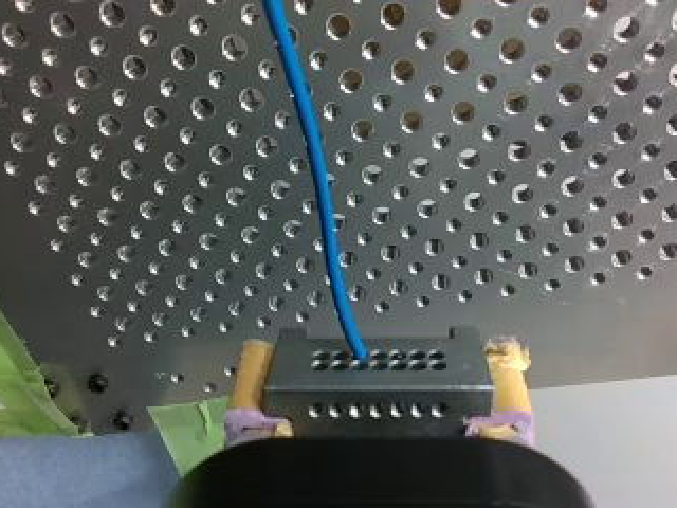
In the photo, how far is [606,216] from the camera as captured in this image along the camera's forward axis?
0.265m

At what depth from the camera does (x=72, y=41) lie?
9.58 inches

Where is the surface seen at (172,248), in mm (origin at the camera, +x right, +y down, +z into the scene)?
(-76, -2, 298)

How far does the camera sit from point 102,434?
0.392 metres

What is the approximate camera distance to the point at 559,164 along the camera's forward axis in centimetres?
25.4

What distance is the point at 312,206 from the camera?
28.0cm

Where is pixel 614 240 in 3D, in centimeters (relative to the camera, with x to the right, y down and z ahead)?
(12.0, -0.6, 27.1)

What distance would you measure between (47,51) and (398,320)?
0.606 ft

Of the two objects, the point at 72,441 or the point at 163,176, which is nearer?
the point at 163,176

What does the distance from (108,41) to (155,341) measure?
15.0 cm

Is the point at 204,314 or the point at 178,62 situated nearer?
the point at 178,62

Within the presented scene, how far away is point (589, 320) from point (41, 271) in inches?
10.25

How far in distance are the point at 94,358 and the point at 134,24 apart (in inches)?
7.04

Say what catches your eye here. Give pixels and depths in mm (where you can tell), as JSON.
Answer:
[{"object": "blue cable", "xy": [314, 168]}, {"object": "table", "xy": [610, 159], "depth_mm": 251}, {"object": "connector", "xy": [371, 382]}]

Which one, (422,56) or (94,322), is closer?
(422,56)

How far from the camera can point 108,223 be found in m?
0.290

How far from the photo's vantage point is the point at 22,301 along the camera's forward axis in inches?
12.60

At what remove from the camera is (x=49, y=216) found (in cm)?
28.9
